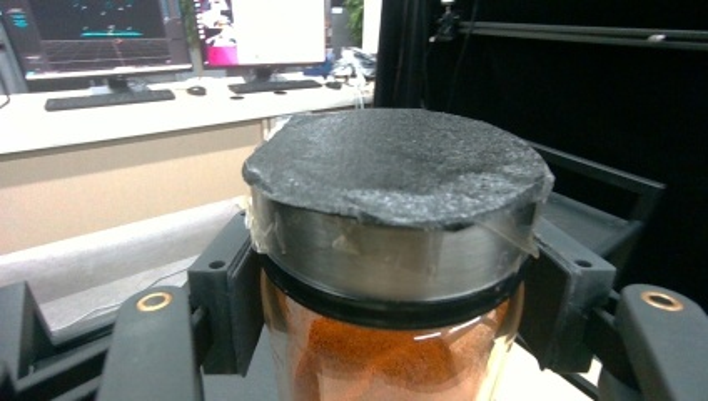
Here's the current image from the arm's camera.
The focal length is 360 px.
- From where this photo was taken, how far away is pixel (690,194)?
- Approximately 850 mm.
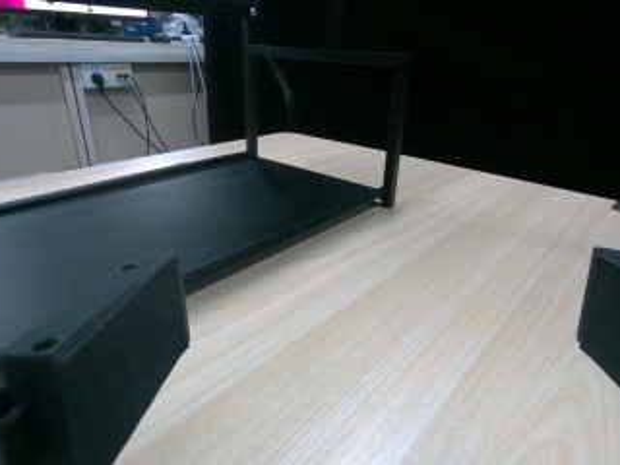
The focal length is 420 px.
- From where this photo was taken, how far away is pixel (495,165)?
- Approximately 1080 mm.
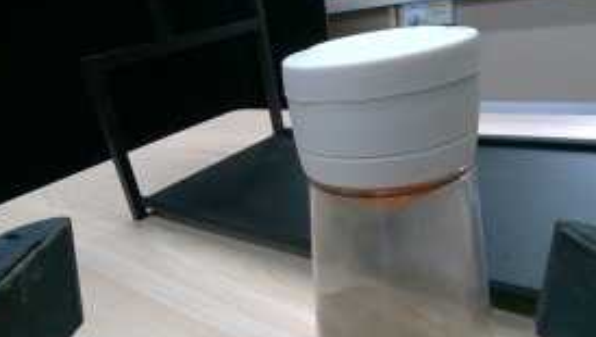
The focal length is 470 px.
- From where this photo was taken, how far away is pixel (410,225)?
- Approximately 144 mm.
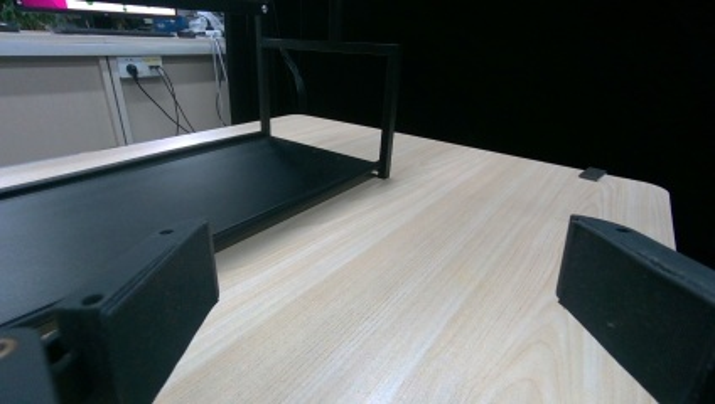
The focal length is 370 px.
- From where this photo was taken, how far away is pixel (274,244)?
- Approximately 285 mm.
